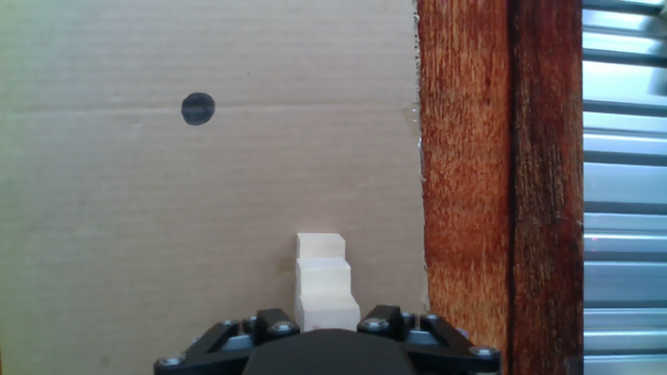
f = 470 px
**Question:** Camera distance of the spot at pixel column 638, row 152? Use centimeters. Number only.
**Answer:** 37.9

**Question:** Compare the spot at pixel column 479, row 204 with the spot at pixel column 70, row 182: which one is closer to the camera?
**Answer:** spot at pixel column 70, row 182

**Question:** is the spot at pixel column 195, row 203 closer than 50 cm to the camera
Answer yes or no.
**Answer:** Yes

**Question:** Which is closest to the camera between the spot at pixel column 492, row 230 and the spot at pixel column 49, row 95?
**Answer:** spot at pixel column 49, row 95

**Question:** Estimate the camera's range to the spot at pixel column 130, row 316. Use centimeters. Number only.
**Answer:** 31.5

